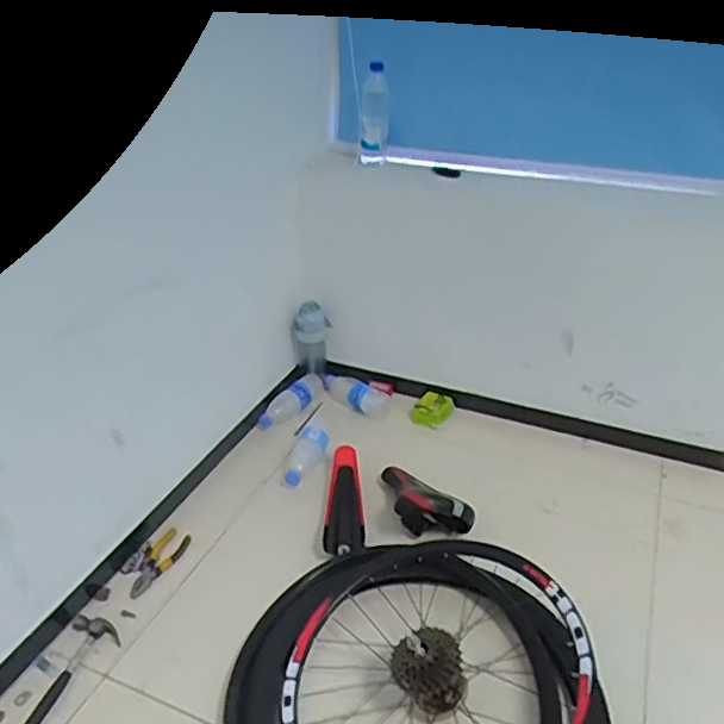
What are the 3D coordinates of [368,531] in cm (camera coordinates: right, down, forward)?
(1.3, 34.4, 134.2)

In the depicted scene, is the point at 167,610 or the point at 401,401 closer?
the point at 167,610

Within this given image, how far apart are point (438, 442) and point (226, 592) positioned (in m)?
0.577

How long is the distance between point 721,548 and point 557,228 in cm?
69.1

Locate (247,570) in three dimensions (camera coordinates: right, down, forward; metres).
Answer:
(-0.209, 0.381, 1.206)

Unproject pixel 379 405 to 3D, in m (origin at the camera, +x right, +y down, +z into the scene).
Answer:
(0.042, 0.105, 1.605)

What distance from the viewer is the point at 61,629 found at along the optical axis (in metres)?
1.109

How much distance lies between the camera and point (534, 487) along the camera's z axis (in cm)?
142.1

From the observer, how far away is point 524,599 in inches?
43.92

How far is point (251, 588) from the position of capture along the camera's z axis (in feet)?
3.849

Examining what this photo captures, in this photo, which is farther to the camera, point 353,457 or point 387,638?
point 353,457

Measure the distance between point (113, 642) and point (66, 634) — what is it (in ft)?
0.262

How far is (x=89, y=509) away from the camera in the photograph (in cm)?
111.5

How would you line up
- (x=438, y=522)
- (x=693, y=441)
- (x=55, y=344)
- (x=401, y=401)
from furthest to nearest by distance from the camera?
(x=401, y=401), (x=693, y=441), (x=438, y=522), (x=55, y=344)

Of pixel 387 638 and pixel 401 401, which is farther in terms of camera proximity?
pixel 401 401

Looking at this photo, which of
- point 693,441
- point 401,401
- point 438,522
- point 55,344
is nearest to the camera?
point 55,344

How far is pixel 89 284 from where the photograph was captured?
3.378 ft

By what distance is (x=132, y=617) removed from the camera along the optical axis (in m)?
1.131

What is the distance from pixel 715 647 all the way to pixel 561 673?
0.283 m

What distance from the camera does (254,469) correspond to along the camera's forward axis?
146.1 cm

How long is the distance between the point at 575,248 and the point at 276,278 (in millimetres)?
670

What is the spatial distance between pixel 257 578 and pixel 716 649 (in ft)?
2.566

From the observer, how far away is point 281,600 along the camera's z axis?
1.153 metres
